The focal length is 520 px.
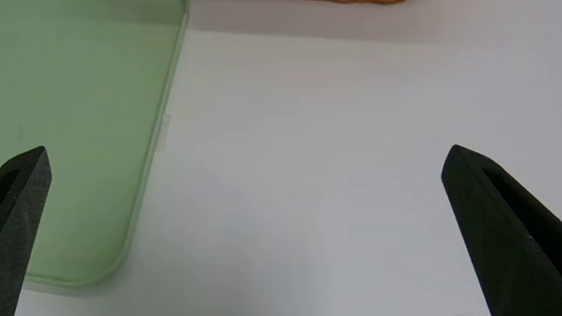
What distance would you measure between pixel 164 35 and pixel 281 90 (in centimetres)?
10.8

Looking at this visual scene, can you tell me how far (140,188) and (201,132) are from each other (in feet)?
0.201

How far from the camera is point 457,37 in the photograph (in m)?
0.425

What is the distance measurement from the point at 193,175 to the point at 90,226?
78 millimetres

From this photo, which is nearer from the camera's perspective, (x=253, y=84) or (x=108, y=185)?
(x=108, y=185)

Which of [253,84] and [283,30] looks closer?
[253,84]

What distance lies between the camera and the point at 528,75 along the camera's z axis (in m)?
0.408

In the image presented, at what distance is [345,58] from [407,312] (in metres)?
0.194

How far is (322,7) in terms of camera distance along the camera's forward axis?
0.437 m

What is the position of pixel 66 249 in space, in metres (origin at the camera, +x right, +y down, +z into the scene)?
(-0.141, 0.060, 0.321)

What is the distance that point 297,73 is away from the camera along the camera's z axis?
15.82 inches

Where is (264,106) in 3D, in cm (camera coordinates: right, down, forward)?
(-1.4, -3.7, 38.5)

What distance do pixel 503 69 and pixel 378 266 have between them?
0.186m

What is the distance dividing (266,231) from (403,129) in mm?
123

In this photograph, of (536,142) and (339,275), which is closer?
(339,275)

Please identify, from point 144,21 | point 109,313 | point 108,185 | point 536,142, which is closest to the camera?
point 109,313

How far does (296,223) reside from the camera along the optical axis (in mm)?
339

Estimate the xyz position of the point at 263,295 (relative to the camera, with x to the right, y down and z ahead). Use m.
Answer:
(-0.011, 0.084, 0.314)

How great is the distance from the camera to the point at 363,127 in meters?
0.379

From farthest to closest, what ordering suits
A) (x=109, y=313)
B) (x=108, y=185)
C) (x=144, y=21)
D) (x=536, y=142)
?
1. (x=144, y=21)
2. (x=536, y=142)
3. (x=108, y=185)
4. (x=109, y=313)

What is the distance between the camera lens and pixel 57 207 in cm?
33.5

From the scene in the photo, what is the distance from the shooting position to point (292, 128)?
1.234 ft

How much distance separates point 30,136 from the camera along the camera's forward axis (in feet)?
1.186
